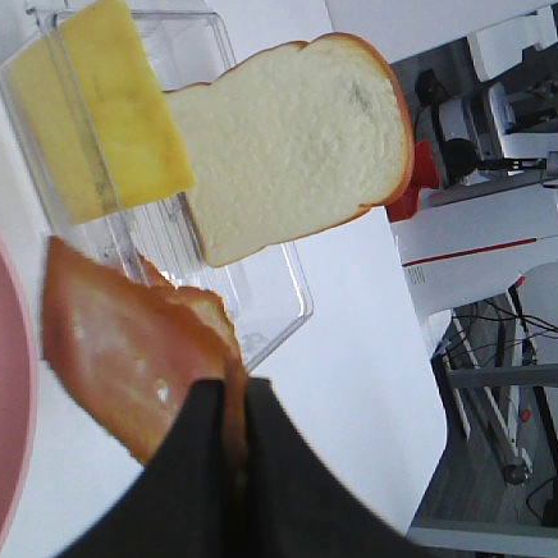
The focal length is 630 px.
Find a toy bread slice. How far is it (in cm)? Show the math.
Pixel: (297, 138)
Opposite edges: (259, 53), (322, 230)
Span in pixels = √((322 − 259)² + (230 − 53)²) = 188 px
Real span ≈ 9.9 cm
Distance from the camera = focal length × real span ÷ span in pixels = 630 × 9.9 ÷ 188 = 33.2 cm
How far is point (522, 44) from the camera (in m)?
2.352
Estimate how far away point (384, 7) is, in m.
0.590
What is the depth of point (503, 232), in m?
1.620
